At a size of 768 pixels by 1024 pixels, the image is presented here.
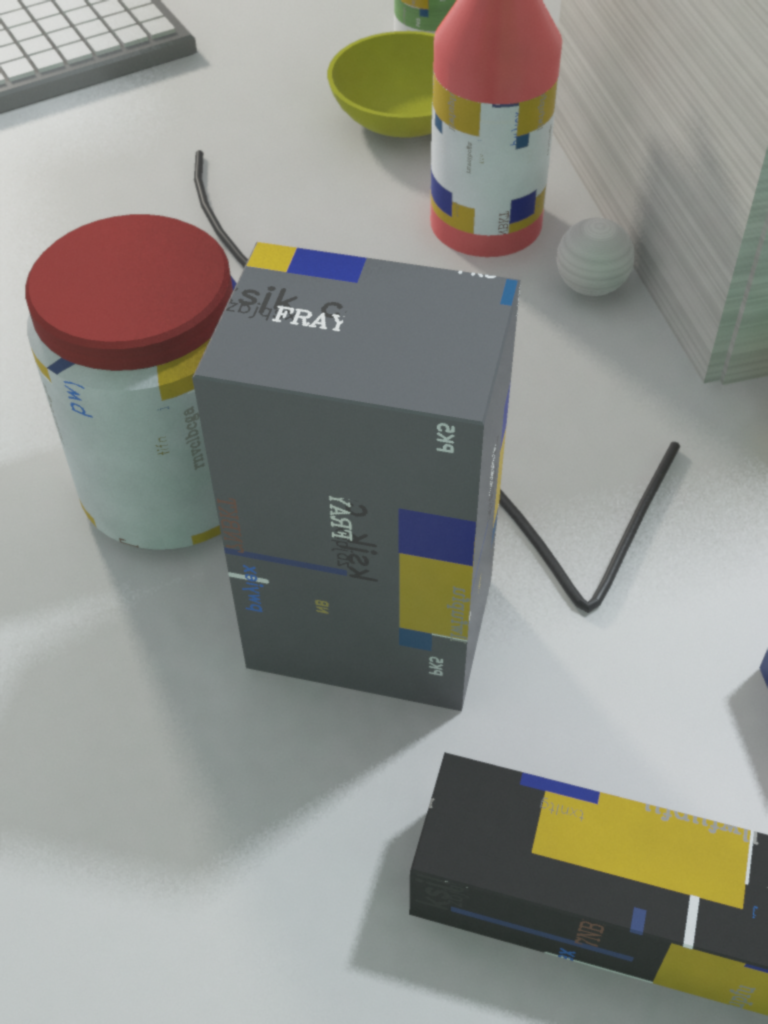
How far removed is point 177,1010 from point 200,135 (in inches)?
20.26

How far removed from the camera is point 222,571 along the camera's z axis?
53.6cm

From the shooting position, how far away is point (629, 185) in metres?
0.644

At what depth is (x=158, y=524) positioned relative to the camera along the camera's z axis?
52.3 cm

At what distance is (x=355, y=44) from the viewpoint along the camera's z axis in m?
0.750

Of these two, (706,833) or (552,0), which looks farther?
(552,0)

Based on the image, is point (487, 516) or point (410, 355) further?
point (487, 516)

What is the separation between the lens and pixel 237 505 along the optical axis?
419mm

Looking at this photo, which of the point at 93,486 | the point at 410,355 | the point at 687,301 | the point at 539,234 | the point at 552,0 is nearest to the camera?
the point at 410,355

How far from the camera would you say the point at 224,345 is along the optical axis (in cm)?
38.2

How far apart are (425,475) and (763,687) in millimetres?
198

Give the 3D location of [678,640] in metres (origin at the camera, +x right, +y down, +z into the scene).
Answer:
(0.123, 0.054, 0.511)

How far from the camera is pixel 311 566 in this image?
0.437 metres

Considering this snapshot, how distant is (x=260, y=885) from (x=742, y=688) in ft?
0.679

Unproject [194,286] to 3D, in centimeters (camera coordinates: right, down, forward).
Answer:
(-7.2, -8.6, 46.7)

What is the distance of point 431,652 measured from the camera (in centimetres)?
46.2

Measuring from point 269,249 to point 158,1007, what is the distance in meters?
0.261
